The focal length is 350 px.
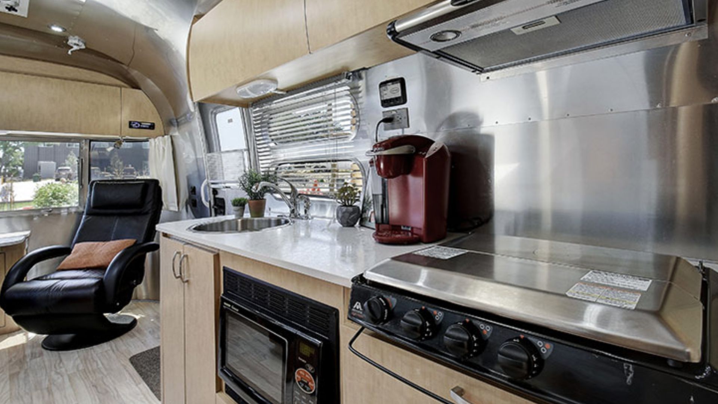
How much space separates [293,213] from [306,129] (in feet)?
1.59

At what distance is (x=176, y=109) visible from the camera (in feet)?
10.8

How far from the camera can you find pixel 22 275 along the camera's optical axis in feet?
7.70

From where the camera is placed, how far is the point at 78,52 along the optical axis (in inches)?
118

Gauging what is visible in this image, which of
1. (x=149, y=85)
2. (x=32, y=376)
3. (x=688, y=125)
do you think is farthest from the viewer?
(x=149, y=85)

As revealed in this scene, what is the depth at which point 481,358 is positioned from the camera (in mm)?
608

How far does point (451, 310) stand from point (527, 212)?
27.1 inches

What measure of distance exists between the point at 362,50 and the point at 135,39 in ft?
7.07

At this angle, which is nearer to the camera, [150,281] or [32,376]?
[32,376]

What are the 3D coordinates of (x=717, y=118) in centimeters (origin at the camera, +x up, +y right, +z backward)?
(21, 89, -87)

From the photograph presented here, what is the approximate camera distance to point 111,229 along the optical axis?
2.97m

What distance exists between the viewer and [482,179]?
4.27 feet

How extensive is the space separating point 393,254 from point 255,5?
1323mm

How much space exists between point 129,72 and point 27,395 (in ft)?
8.96

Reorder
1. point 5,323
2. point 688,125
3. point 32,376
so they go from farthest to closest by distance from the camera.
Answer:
point 5,323 → point 32,376 → point 688,125

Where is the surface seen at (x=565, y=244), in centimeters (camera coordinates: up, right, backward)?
(-13, 63, -107)

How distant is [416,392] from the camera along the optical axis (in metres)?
0.75

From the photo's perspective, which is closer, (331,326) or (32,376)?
(331,326)

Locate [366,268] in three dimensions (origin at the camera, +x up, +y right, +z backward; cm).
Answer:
(-18, 2, -93)

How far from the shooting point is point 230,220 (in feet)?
6.82

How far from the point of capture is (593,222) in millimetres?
1063

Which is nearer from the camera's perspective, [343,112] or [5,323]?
[343,112]

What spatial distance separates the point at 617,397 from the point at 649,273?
15.5 inches
